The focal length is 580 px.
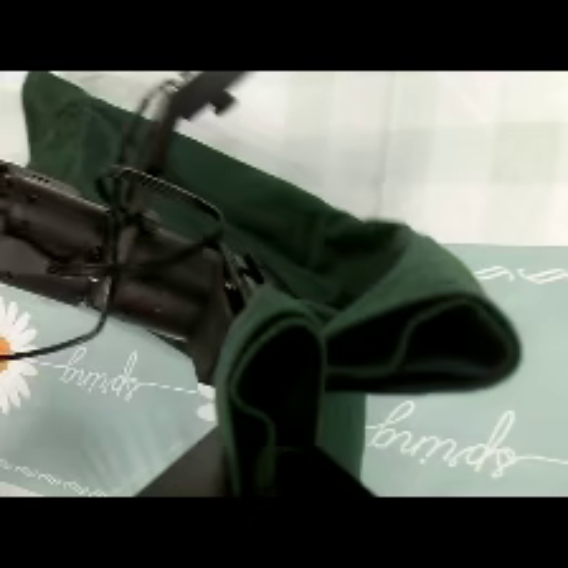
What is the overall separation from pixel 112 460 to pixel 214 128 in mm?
318

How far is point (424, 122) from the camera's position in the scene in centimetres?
40.8

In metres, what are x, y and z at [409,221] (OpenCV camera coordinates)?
(0.116, -0.067, 0.415)

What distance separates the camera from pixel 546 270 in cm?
37.3

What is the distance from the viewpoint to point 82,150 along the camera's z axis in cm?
52.6

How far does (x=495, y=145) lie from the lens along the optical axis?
0.386 meters

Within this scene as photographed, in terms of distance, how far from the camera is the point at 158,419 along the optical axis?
1.721ft

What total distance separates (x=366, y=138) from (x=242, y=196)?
4.14 inches

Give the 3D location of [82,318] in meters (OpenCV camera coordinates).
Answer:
(-0.160, 0.003, 0.568)

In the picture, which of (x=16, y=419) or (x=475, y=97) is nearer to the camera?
(x=475, y=97)

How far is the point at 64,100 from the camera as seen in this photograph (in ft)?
1.785

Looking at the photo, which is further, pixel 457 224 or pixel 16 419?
pixel 16 419

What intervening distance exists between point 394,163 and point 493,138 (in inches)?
2.60

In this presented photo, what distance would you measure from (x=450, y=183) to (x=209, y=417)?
0.870 ft

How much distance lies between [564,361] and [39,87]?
1.660ft

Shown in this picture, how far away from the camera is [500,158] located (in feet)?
1.262

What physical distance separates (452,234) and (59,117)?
373 millimetres

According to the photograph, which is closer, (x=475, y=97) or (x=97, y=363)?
(x=475, y=97)

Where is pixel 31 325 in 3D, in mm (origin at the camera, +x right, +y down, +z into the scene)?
(-222, 11, 600)

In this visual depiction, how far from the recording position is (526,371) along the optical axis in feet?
1.248

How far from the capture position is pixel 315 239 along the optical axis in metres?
0.442
